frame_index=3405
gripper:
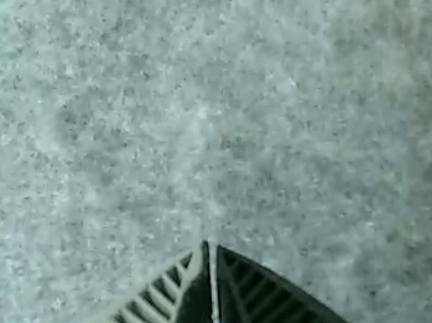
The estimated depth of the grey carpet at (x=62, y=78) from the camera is 15.1 cm.
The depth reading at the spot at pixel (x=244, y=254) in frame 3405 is 14.3 cm.
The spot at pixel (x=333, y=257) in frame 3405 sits 13.8 cm from the camera.
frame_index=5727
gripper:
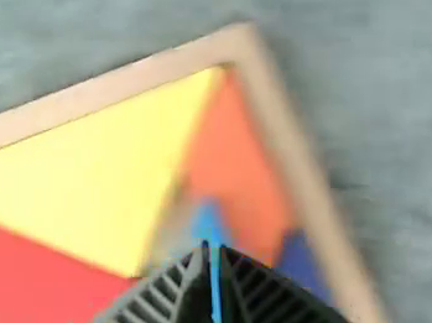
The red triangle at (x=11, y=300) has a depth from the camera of 15.4 cm.
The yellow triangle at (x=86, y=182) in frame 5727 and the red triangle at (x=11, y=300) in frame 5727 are 3.7 cm apart.
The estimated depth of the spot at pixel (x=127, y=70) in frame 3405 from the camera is 14.8 cm.
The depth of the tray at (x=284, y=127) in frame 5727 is 15.1 cm.
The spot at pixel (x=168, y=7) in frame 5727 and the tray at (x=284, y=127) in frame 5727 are 4.5 cm apart.
